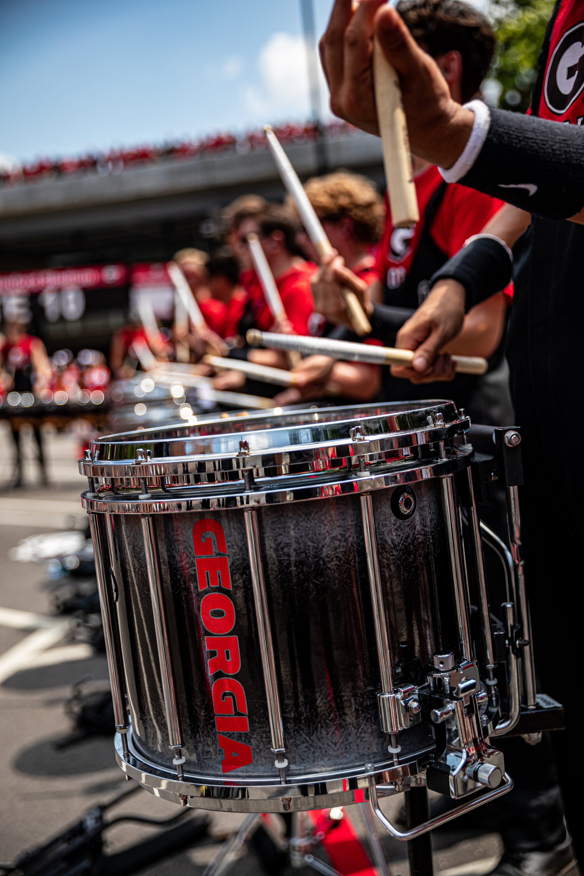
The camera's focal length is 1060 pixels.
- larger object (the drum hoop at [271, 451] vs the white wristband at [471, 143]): drum hoop
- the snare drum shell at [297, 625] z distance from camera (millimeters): 1103
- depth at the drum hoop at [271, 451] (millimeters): 1095
